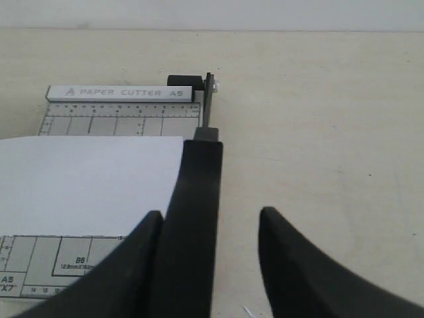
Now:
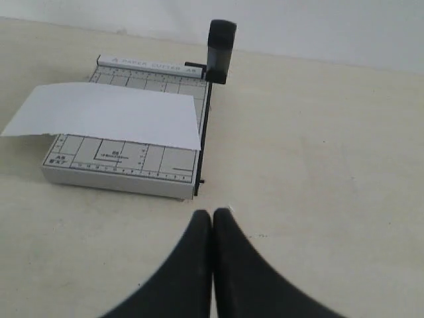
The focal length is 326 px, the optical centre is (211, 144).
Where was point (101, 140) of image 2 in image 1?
[60, 238]
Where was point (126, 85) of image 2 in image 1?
[88, 131]
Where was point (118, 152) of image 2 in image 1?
[83, 259]
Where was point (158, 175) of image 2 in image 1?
hidden
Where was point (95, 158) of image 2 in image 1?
[54, 274]
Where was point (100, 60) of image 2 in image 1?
[50, 96]
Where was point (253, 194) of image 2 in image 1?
hidden
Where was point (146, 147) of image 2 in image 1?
[121, 242]
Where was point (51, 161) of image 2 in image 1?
out of view
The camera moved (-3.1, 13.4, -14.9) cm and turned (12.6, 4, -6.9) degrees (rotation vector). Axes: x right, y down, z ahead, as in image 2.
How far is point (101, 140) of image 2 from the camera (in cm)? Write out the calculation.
In image 1: (60, 238)
Lens distortion: small
With the camera's turn undone = (60, 238) rotated by (-12.6, -4, 6.9) degrees = (0, 304)
Parallax in y = 304 - 140 = 164 px
Pixels from centre = 304 - 144 = 160 px
Depth = (focal length × move down - pixels from centre × move ahead) / parallax = (326 × 13.4 - 160 × (-14.9)) / 164 = (4368.4 - (-2384)) / 164 = 6752.4 / 164 = 41.2 cm
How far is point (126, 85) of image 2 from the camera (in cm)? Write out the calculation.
In image 1: (88, 131)
Lens distortion: small
With the camera's turn undone = (88, 131) rotated by (-12.6, -4, 6.9) degrees = (58, 187)
Parallax in y = 187 - 85 = 102 px
Pixels from centre = 187 - 144 = 43 px
Depth = (focal length × move down - pixels from centre × move ahead) / parallax = (326 × 13.4 - 43 × (-14.9)) / 102 = (4368.4 - (-640.7)) / 102 = 5009.1 / 102 = 49.1 cm
